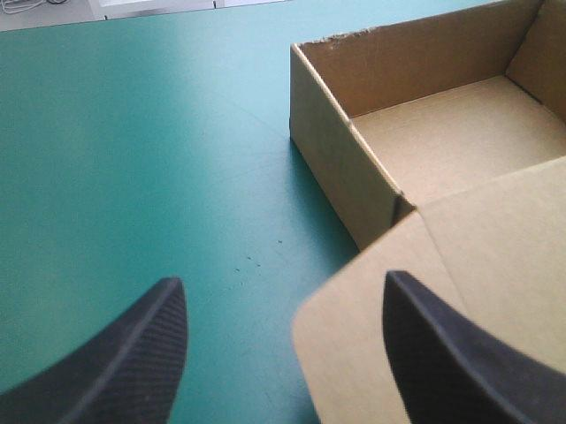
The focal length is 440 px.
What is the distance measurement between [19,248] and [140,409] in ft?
1.052

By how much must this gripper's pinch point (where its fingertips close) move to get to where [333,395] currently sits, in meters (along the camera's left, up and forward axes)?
(-0.022, -0.059, 0.074)

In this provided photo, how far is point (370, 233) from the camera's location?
1.033ft

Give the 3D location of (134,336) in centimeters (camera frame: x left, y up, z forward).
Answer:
(2.8, -2.9, 8.6)

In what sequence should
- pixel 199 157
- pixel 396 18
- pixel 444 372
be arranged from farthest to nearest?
pixel 396 18 > pixel 199 157 > pixel 444 372

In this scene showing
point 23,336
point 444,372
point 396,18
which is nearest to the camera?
point 444,372

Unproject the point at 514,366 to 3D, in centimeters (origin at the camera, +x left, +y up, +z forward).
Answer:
(-3.8, -2.9, 7.2)

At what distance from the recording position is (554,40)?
0.436 metres

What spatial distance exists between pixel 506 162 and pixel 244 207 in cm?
24.7

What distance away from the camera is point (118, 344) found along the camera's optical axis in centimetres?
8.3

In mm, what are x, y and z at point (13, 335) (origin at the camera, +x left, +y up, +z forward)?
(183, -100, 305)

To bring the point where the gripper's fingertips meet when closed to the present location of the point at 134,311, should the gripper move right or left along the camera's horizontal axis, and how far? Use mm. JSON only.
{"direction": "left", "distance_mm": 33}

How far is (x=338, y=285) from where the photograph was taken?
0.216 metres

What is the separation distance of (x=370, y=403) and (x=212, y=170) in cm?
26.3

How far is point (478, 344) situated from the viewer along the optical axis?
79 millimetres

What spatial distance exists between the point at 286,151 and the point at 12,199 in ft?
0.809

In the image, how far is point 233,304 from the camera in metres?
0.319

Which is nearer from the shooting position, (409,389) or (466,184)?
(409,389)

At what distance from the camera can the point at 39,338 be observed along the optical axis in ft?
0.996

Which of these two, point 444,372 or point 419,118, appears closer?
point 444,372

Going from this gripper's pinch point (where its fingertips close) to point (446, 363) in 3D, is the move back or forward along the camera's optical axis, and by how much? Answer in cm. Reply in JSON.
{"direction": "back", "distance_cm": 4.1}

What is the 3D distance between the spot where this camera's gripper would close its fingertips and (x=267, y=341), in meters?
0.195

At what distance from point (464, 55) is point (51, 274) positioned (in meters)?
0.433

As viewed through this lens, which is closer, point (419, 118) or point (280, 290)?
point (280, 290)

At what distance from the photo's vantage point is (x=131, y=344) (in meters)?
0.083

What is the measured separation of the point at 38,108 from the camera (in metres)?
0.466

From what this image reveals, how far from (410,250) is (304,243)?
0.139 m
